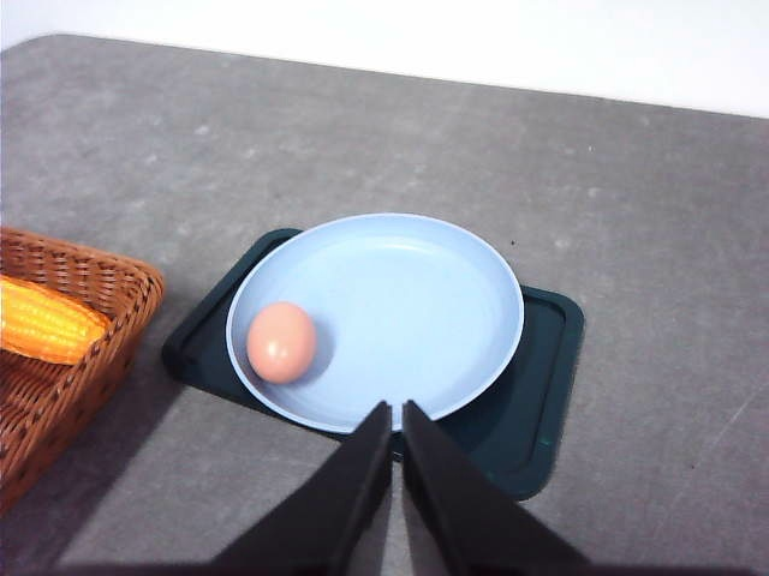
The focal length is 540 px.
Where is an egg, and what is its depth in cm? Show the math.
Position in the image: (281, 342)
Opposite edges: (281, 301), (281, 383)
Apparent span = 383 − 301 = 82 px
True span ≈ 5.2 cm
Distance = focal length × true span / apparent span = 540 × 5.2 / 82 = 34.2 cm
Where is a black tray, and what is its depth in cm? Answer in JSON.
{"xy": [547, 395], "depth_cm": 34.2}
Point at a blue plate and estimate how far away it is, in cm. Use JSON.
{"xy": [398, 289], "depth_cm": 40.5}
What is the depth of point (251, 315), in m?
0.38
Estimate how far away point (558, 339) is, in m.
0.38
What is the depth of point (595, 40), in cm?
60.2
